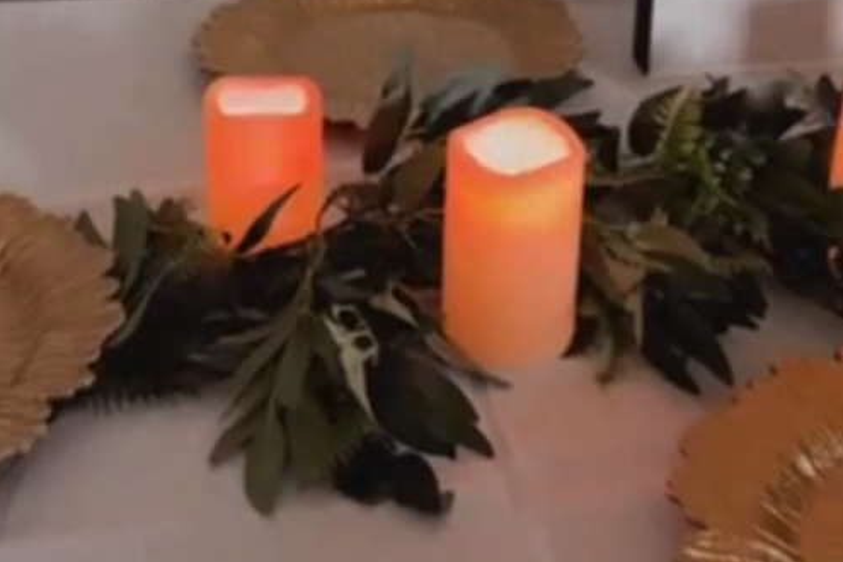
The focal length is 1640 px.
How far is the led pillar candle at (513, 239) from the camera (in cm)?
74.3
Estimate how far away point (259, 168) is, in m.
0.812
